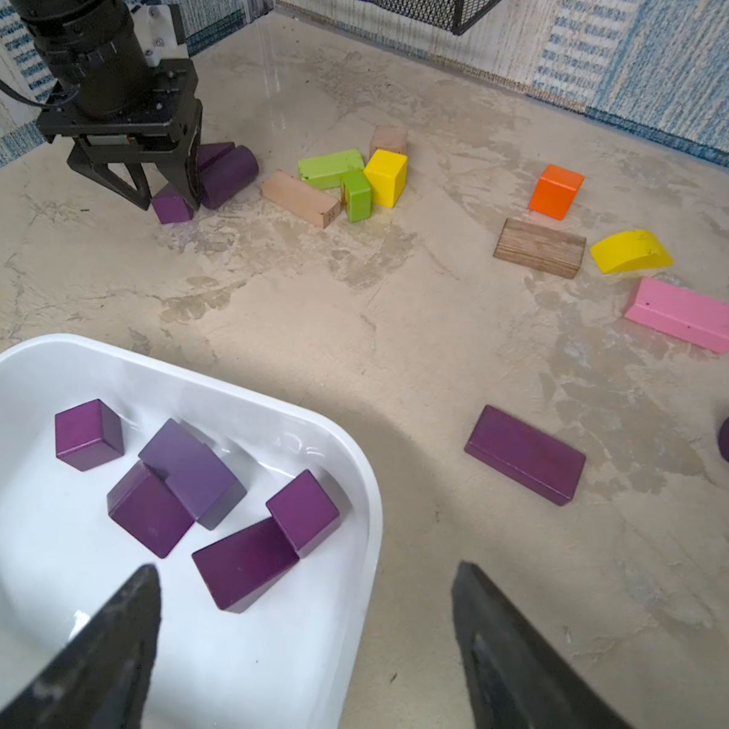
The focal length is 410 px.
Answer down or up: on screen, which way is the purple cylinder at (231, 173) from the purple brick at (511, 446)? up
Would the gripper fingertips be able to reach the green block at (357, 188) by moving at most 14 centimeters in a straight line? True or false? False
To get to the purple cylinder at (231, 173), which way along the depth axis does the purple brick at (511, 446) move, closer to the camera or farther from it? farther
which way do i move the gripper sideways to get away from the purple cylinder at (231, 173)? right
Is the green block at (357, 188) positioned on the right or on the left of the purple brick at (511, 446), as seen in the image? left
